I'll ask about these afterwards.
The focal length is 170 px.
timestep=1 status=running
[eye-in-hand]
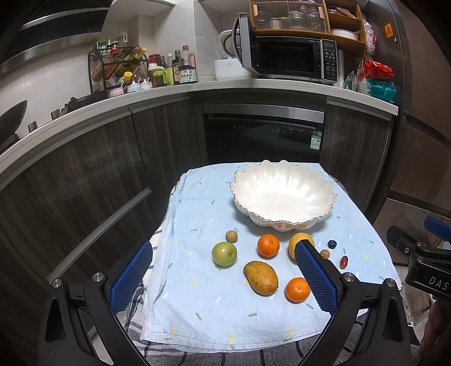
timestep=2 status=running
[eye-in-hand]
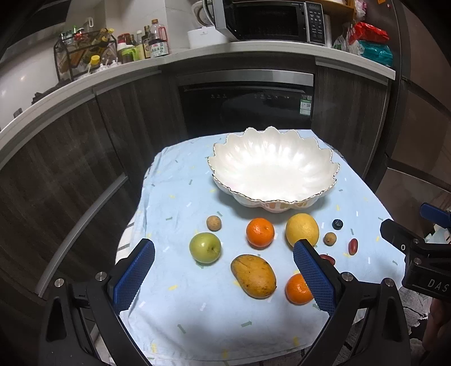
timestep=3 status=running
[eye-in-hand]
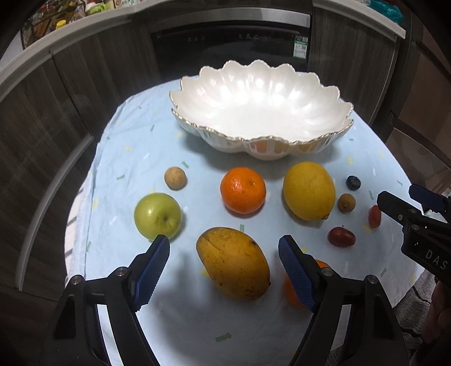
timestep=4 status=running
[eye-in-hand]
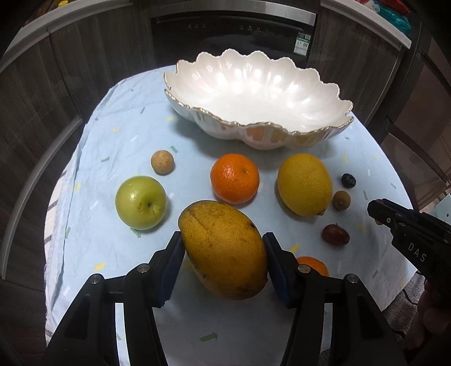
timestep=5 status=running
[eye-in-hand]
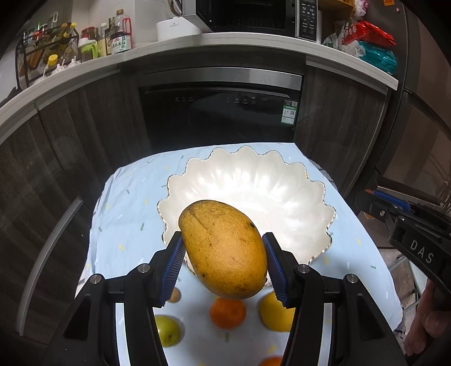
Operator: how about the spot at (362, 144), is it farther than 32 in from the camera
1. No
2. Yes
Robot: 1
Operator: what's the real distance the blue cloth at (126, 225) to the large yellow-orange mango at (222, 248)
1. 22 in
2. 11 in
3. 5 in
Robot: 2
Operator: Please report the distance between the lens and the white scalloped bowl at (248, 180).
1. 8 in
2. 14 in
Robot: 2
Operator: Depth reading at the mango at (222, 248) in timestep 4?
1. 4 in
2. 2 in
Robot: 1
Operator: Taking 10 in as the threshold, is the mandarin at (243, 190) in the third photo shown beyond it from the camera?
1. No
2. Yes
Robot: 1
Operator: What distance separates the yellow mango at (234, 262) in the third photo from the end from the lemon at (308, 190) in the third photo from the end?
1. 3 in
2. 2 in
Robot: 1
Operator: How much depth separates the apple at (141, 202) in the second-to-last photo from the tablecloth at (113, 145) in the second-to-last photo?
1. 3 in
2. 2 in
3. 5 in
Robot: 1
